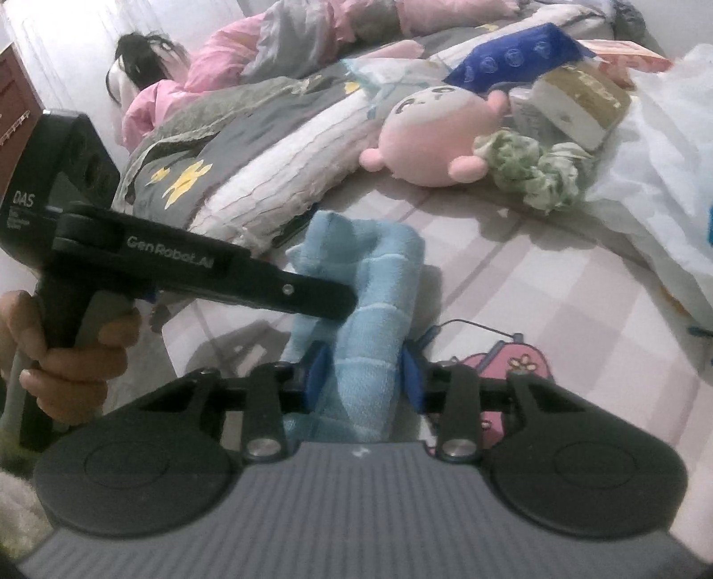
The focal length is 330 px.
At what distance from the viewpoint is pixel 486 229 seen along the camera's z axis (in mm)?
203

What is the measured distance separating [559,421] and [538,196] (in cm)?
14.5

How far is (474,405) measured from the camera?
7.1 cm

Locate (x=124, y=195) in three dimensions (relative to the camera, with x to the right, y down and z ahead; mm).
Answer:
(-535, -183, 593)

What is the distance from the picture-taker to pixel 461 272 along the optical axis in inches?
7.37

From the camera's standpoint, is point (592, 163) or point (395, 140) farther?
point (395, 140)

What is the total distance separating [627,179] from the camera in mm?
122

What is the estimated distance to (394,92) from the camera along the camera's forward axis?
0.23 metres

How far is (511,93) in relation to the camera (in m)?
0.21

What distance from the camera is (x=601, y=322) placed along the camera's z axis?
0.13 metres

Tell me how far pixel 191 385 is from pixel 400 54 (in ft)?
1.34

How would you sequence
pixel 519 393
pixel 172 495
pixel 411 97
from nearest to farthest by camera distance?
pixel 172 495, pixel 519 393, pixel 411 97

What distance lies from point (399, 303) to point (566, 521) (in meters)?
0.11

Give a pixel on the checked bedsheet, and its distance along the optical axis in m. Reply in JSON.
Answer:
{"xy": [557, 303], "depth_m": 0.150}

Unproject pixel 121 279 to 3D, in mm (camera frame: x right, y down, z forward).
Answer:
(-104, 1, 117)

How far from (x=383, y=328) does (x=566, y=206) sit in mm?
126

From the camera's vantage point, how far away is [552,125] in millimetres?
175

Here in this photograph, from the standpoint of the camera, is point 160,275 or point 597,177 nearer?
point 160,275
